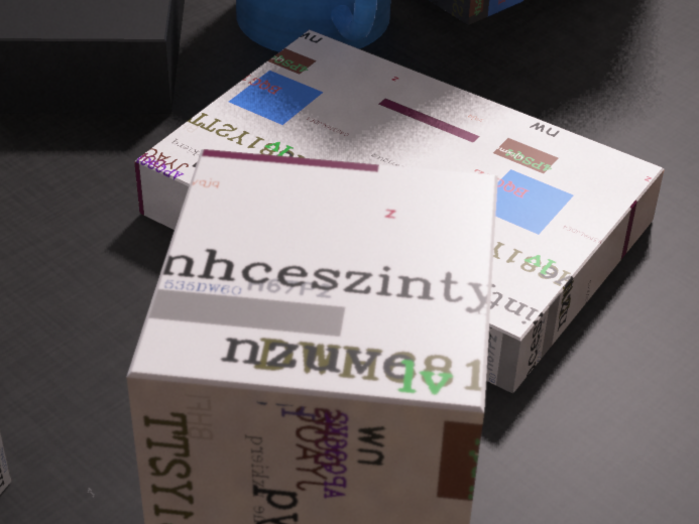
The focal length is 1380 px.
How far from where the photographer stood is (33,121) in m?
0.626

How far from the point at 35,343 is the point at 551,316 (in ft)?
0.633

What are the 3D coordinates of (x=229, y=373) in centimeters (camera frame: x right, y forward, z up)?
(-2.2, 25.7, -2.1)

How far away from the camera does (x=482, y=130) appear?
0.580 meters

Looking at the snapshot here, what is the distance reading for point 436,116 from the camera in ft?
1.924

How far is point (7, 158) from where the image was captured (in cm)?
60.5

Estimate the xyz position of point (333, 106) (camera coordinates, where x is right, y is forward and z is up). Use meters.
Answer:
(-0.007, 0.590, 0.067)

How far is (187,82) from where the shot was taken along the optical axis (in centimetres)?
65.2

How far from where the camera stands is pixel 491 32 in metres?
0.690

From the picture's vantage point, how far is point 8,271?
1.805 ft

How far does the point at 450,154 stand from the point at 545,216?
0.052 meters

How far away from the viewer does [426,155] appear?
0.566 m

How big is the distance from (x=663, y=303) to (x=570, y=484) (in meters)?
0.103

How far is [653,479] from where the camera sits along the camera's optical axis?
478 millimetres

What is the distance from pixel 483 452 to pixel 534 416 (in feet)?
0.086

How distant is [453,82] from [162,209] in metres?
0.168

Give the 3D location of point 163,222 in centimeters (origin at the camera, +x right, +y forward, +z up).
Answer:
(-7.7, 57.1, 1.6)
